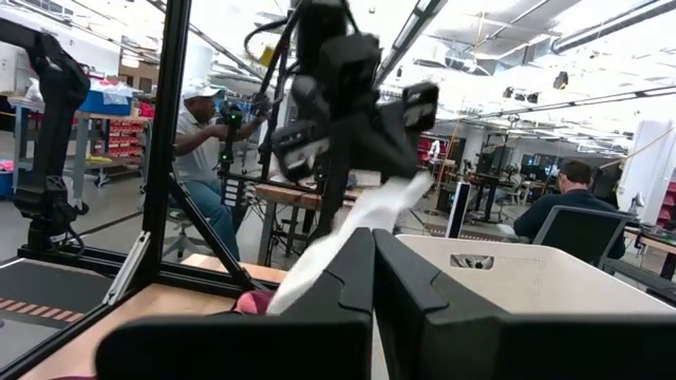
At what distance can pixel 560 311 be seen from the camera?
1.840ft

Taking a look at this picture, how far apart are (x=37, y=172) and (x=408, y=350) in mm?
970

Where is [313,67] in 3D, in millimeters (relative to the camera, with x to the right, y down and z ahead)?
(-24, -128, 358)

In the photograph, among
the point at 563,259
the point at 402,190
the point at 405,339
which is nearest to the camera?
the point at 405,339

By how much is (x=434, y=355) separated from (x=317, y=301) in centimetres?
2.1

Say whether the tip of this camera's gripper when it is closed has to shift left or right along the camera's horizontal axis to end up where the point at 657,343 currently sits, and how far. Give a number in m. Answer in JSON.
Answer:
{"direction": "right", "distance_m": 0.022}

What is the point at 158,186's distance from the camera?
735mm

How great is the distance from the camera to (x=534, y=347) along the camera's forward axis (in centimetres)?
3.4

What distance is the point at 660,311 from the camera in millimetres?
399

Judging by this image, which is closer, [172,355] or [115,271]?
[172,355]

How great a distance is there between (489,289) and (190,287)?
65.3 centimetres

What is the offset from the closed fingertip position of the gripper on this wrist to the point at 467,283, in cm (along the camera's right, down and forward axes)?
(22.8, 15.3, 51.1)

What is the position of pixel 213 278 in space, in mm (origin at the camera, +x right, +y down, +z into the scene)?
(-299, 218, 835)

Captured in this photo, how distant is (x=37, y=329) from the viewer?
57.8 cm

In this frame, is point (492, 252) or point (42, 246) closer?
point (492, 252)

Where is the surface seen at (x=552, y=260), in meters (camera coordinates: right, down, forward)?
(0.385, 0.126, 0.602)

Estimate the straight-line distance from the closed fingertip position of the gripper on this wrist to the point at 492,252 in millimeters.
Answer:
586

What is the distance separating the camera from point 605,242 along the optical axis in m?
2.15

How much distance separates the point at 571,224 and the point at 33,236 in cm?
254.6

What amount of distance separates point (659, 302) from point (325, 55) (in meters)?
0.48

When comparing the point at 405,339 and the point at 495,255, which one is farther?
the point at 495,255

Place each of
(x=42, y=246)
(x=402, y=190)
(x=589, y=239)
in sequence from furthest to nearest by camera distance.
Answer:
(x=589, y=239)
(x=42, y=246)
(x=402, y=190)

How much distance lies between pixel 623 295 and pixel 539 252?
0.536ft

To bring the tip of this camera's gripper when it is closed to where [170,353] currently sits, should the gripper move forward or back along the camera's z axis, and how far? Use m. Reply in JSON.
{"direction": "back", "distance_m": 0.075}

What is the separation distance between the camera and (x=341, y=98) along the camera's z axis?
12.93 inches

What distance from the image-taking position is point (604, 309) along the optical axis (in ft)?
1.56

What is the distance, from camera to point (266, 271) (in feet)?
3.10
